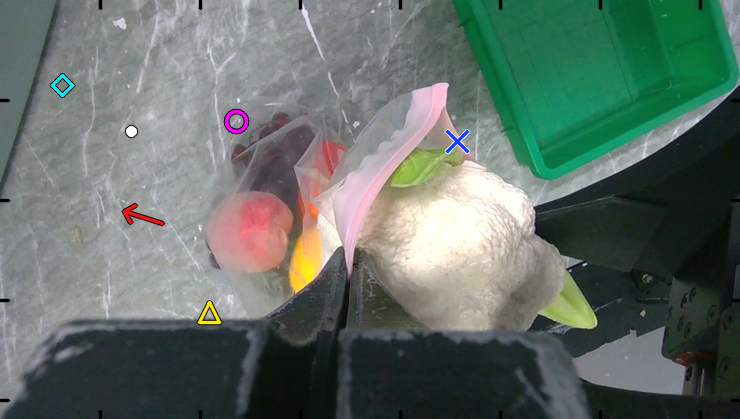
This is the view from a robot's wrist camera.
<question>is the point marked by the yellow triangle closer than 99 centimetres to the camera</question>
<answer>Yep.</answer>
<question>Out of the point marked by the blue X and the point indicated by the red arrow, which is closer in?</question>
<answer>point marked by the blue X</answer>
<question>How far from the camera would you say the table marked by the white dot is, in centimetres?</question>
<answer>39.3</answer>
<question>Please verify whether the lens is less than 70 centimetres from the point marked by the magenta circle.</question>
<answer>Yep.</answer>
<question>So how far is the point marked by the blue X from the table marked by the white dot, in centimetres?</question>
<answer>37.2</answer>
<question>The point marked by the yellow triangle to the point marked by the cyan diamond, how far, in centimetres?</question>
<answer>28.0</answer>
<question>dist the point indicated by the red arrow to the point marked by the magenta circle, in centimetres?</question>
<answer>15.4</answer>
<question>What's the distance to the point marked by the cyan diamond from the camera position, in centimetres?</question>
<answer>38.0</answer>
